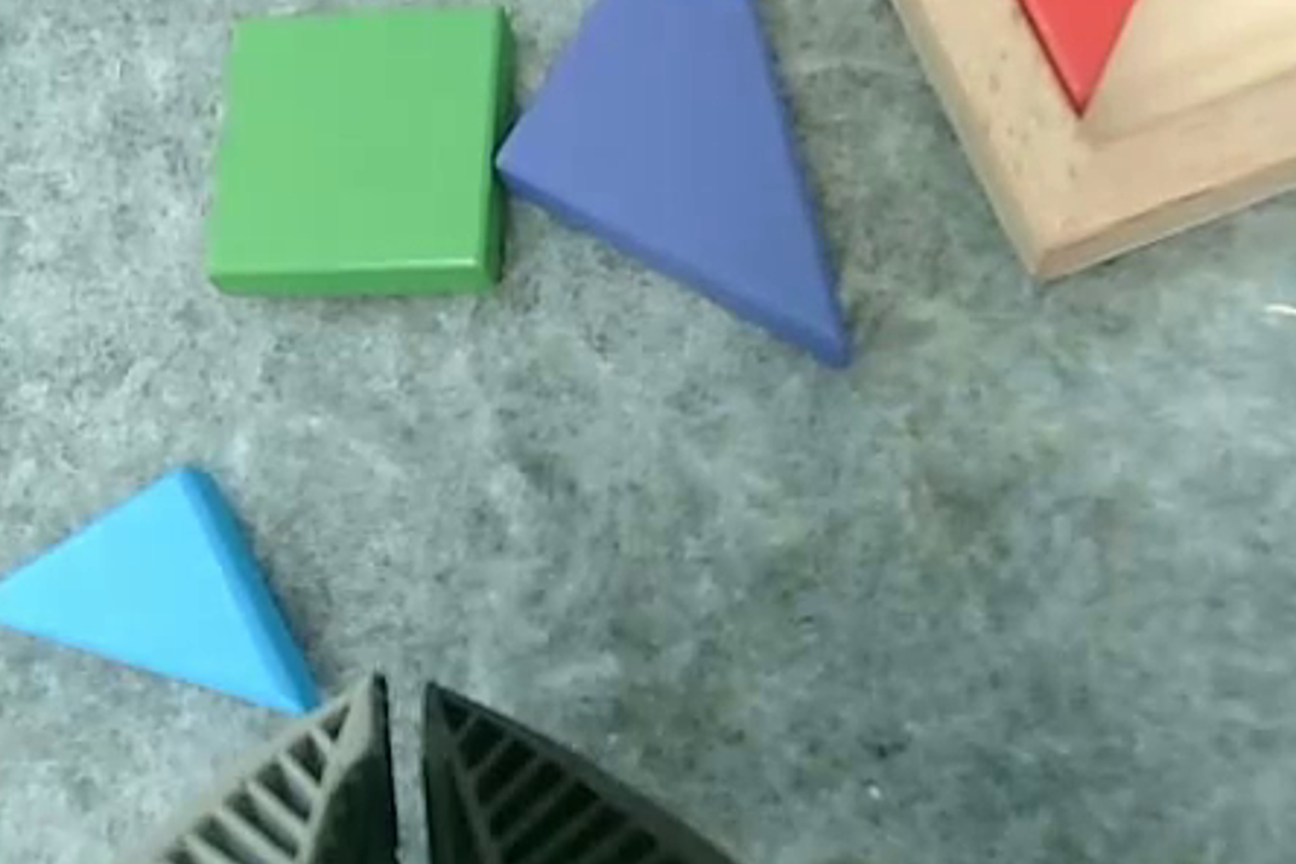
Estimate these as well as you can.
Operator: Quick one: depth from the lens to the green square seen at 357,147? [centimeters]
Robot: 17.1 cm from the camera.
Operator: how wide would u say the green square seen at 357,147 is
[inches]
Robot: 1.5 in
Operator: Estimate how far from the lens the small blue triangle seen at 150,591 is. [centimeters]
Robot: 16.6 cm or so.
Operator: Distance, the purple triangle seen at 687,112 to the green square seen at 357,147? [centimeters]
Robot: Straight line: 4.2 cm.
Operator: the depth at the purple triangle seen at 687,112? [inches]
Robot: Approximately 6.5 in.
